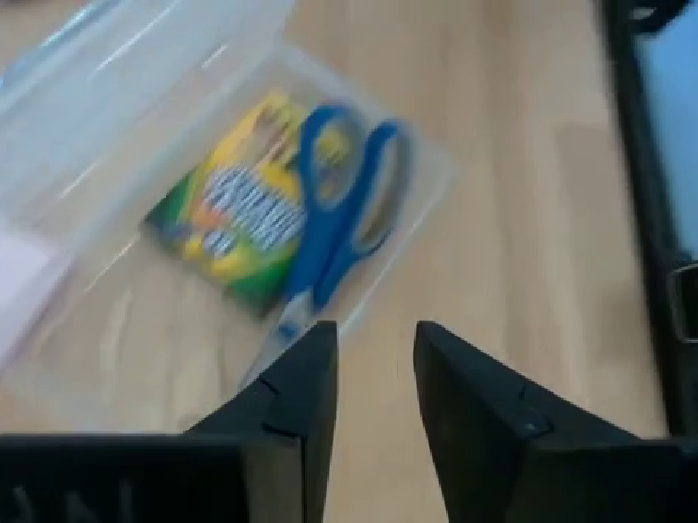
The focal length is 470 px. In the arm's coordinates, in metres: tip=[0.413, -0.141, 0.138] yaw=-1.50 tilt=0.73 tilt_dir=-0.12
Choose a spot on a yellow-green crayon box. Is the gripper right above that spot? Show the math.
Yellow-green crayon box: pixel (233, 204)
Where the gripper would land: (308, 399)
Gap right in the image ≈ -0.043 m
Gap up in the image ≈ 0.092 m
Image right, in the arm's axes = (cos(yaw), sin(yaw)) = (cos(-1.50), sin(-1.50)) = (0.071, -0.997)
Image up, in the arm's axes = (-sin(yaw), cos(yaw)) = (0.997, 0.071)
Move = gap right * image right + gap up * image up = -0.043 * (0.071, -0.997) + 0.092 * (0.997, 0.071) = (0.089, 0.049) m
Target = tip + move = (0.413, -0.141) + (0.089, 0.049) = (0.502, -0.092) m
Distance to move = sqrt(0.089^2 + 0.049^2) = 0.102 m
Lined up (within 0.02 m)? 0.102 >= 0.02, so no
